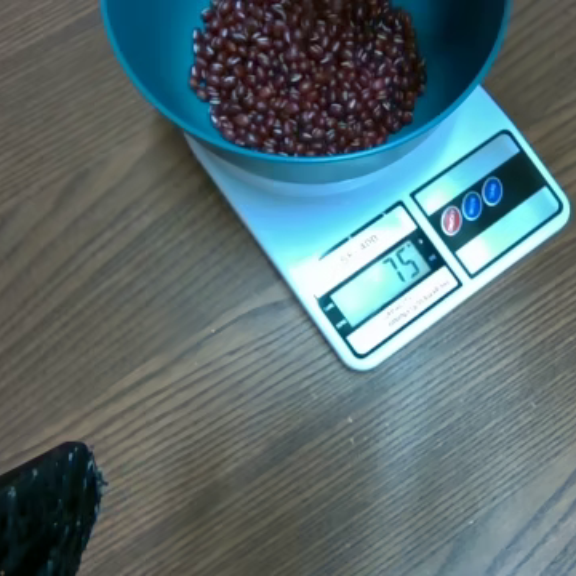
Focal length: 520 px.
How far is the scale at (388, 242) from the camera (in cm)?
28.7
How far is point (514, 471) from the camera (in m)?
0.27
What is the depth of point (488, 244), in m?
0.28
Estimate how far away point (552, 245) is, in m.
0.30
